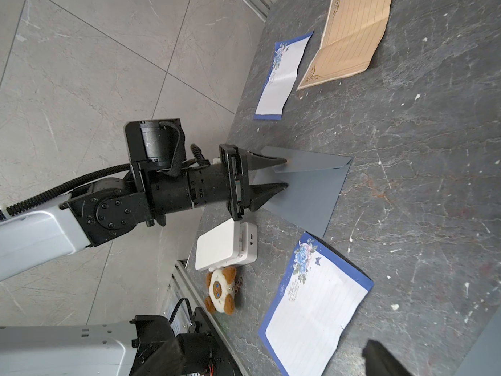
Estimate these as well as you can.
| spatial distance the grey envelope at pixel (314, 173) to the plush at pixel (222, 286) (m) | 0.243 |
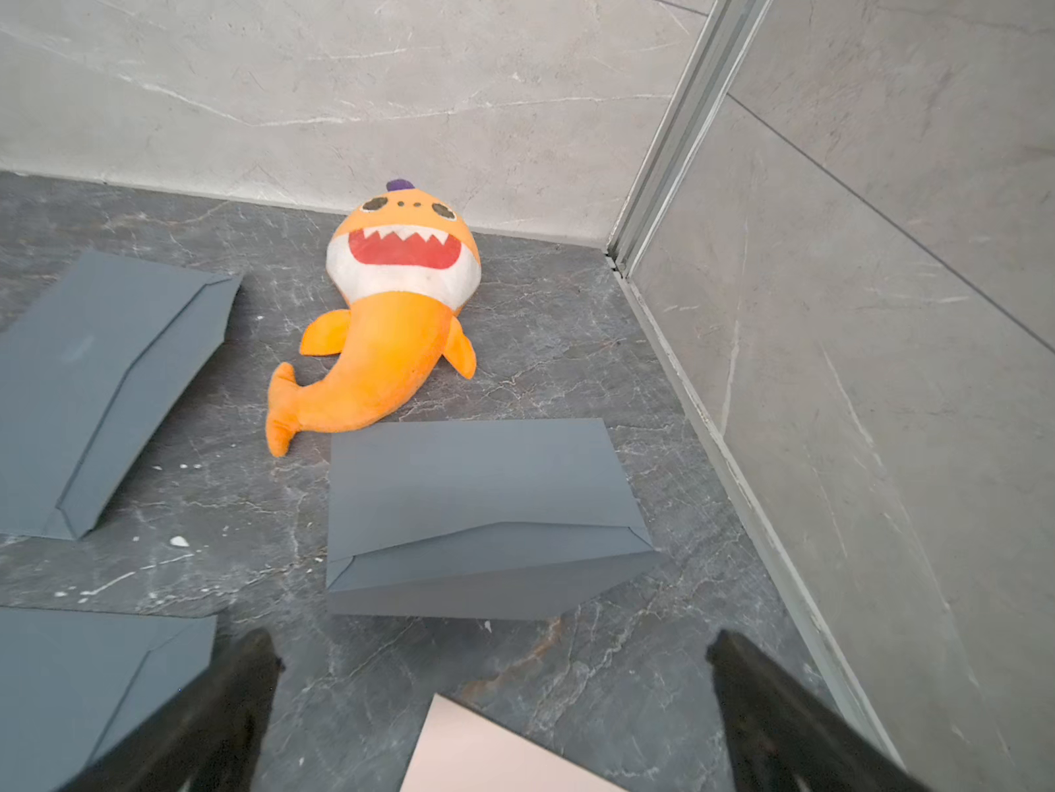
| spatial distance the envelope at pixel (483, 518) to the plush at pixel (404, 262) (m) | 0.177 |
